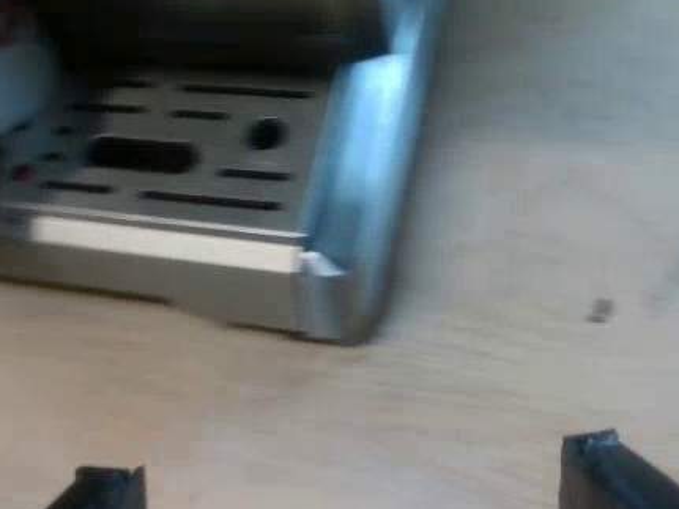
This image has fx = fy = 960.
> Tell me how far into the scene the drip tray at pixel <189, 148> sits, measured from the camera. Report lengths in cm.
43.5 cm
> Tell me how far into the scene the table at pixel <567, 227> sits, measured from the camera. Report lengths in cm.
44.4 cm
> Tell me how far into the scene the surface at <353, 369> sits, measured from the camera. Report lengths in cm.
42.1 cm
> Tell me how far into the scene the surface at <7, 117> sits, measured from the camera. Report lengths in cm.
45.1 cm
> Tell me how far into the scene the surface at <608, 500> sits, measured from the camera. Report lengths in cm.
10.3 cm
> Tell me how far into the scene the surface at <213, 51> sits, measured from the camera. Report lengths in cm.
46.2 cm
